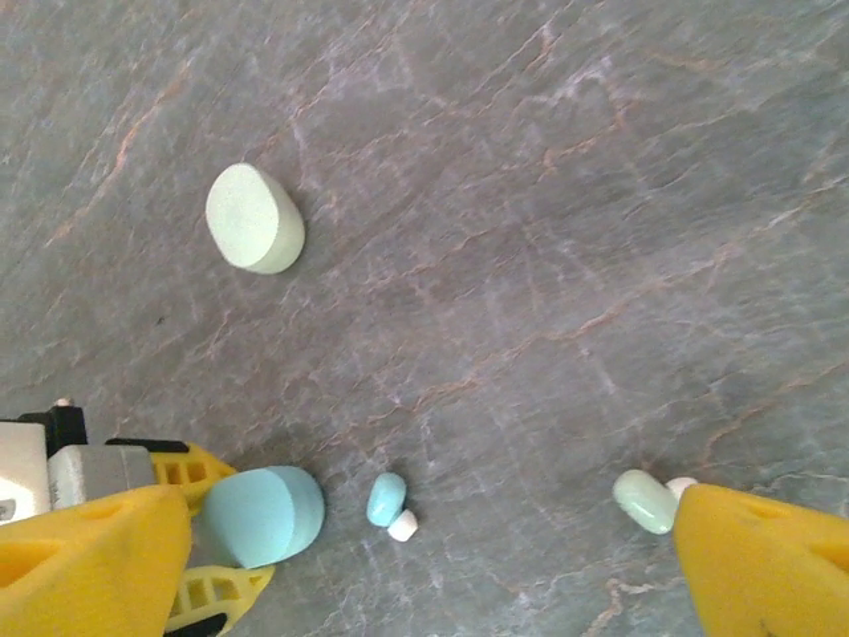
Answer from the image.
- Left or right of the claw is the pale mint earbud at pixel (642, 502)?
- My answer: right.
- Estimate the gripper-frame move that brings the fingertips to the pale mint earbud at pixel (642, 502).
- It's 6.8 cm to the right, 5.4 cm down and 5.4 cm forward.
